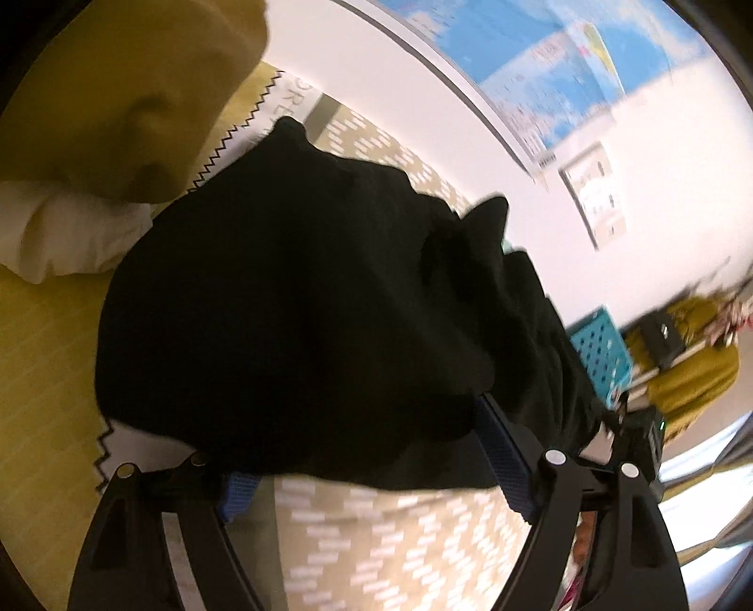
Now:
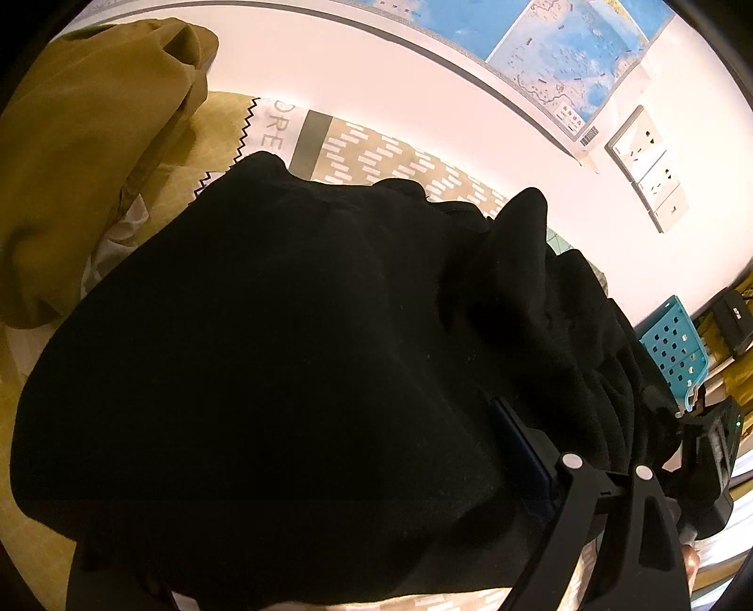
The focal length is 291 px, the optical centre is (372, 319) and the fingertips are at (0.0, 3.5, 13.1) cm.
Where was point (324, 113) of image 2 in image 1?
[334, 98]
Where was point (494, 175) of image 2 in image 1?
[459, 178]
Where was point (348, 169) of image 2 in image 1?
[344, 151]
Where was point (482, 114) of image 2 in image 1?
[463, 127]
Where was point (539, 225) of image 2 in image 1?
[501, 226]
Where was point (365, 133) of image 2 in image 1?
[364, 123]
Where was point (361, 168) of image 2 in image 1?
[354, 152]
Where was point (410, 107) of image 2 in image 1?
[406, 109]
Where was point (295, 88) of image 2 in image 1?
[312, 71]
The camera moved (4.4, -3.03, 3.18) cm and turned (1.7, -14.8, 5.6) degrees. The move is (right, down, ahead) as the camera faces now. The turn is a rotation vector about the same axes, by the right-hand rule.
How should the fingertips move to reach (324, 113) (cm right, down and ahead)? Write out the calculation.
Match in image 1: (334, 98)
Lens distortion: too large to triangulate
Depth by eye: about 21.0 cm
Right of the camera: about -4.4 cm
Down from the camera: about -18.6 cm
From the fingertips = (right, down, depth) - fingertips = (-4.4, -18.6, 21.0) - (0.0, 3.5, 13.1) = (-4.4, -22.1, 7.9) cm
Would the fingertips close on that exact spot? no
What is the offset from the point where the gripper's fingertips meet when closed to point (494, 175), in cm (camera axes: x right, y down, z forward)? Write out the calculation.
Match in image 1: (459, 178)
Lens distortion: too large to triangulate
Depth by eye: about 26.7 cm
Right of the camera: about 13.2 cm
Down from the camera: about -15.6 cm
From the fingertips = (right, down, depth) - fingertips = (13.2, -15.6, 26.7) - (0.0, 3.5, 13.1) = (13.2, -19.1, 13.6) cm
Would the fingertips close on that exact spot? no
